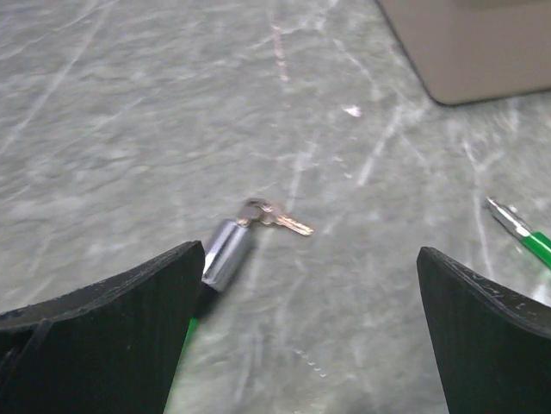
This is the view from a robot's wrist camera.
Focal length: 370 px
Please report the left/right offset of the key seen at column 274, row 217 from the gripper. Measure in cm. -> Left: 2.8 cm.
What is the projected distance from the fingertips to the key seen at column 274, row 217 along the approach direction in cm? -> 6.8 cm.
